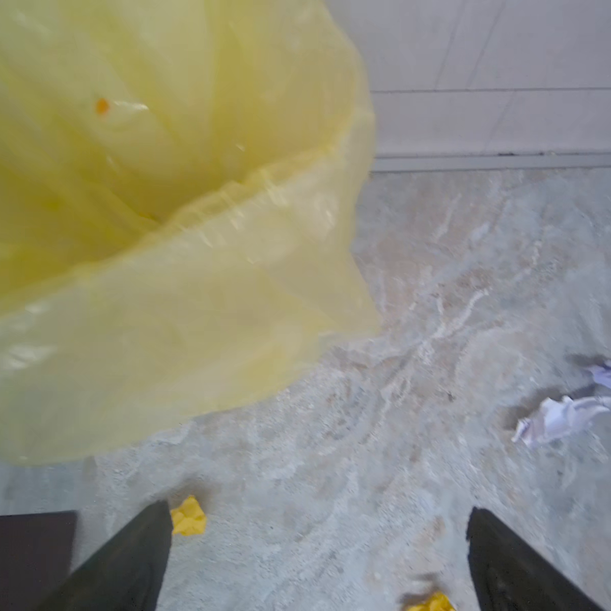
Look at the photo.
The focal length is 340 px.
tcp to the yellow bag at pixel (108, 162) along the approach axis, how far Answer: 23.7 cm
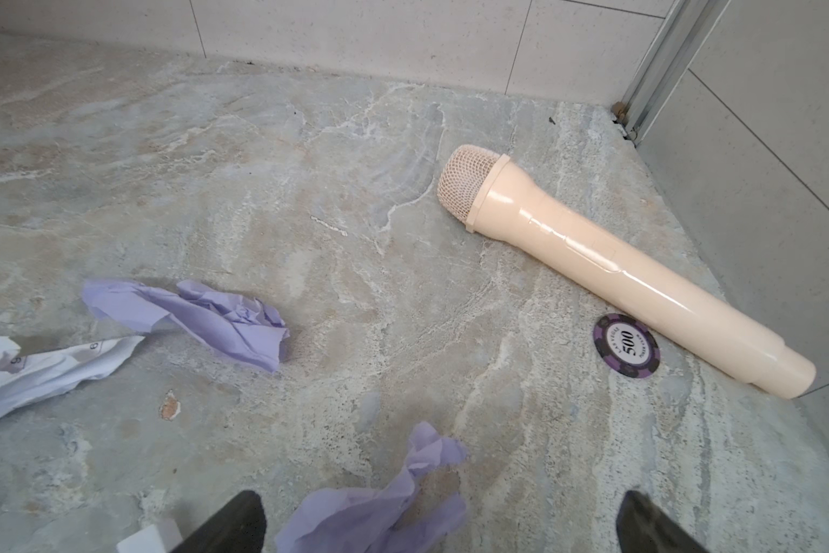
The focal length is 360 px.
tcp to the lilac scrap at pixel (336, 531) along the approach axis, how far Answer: 2.4 cm
